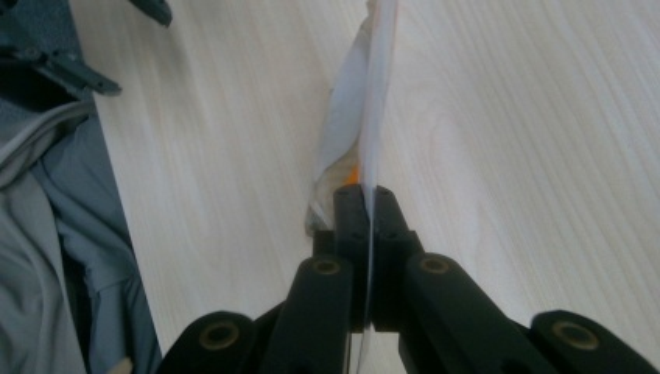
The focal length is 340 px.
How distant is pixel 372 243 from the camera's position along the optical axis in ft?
0.27

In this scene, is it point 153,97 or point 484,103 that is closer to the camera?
point 484,103

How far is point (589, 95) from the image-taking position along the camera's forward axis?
229mm

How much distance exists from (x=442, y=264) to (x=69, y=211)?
0.37 m

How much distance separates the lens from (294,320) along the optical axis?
0.06 m

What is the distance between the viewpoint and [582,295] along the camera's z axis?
0.717 feet

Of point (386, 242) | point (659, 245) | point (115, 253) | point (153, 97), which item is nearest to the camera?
point (386, 242)

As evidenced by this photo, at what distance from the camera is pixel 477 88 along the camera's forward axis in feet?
0.79

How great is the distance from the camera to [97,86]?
21.7cm

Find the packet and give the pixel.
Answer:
[366, 117]

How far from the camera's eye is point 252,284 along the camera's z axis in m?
0.25

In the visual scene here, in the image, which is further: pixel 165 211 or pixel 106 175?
pixel 106 175

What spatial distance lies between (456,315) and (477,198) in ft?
0.64

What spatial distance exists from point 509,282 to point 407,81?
0.16 metres

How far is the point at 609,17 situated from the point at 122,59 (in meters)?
0.37

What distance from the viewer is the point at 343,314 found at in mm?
58

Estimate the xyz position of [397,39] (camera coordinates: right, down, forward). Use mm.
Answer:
(51, -110, 252)

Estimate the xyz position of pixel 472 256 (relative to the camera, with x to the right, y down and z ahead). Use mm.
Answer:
(98, 48, 231)
